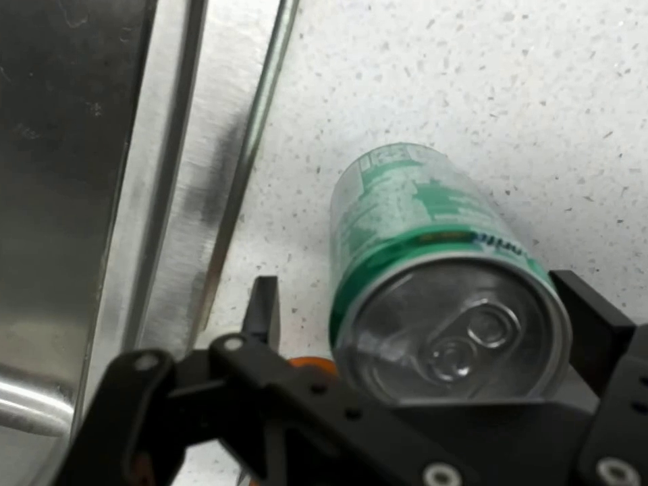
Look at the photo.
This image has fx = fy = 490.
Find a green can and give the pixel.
416,209
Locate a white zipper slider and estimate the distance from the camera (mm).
Not in frame.
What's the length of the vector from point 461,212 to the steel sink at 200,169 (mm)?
114
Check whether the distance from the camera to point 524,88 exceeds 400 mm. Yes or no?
No.
